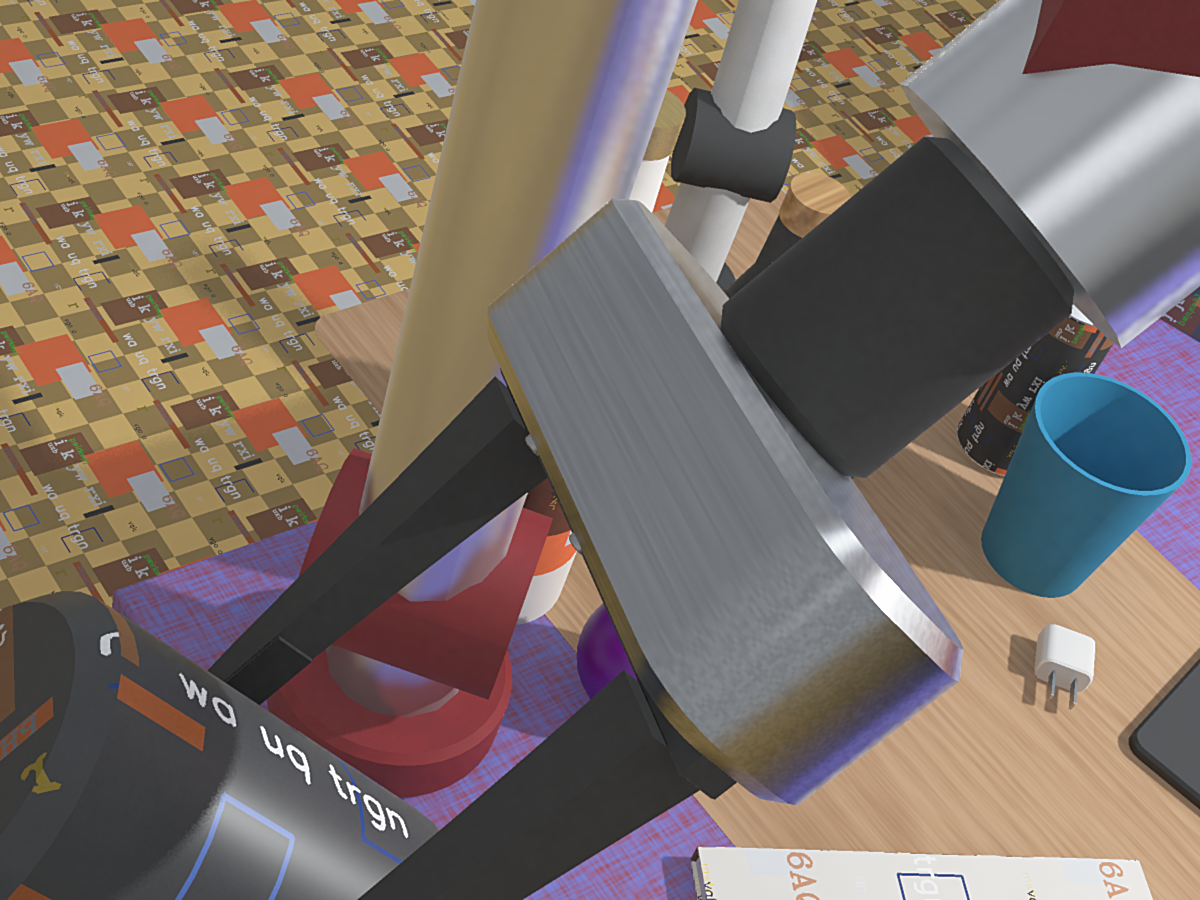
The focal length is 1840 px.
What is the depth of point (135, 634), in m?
0.365
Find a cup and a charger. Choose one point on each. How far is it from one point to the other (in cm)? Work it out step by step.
Cup: pixel (1065, 504), depth ~ 99.0 cm
Charger: pixel (1064, 660), depth ~ 99.5 cm
Difference across the image ~ 8.4 cm
Depth difference = 99.5 - 99.0 = 0.5 cm
Total distance = sqrt(difference across the image**2 + depth difference**2) = sqrt(8.4**2 + 0.5**2) = 8.4 cm
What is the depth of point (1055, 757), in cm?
97.2
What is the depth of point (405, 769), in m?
0.830
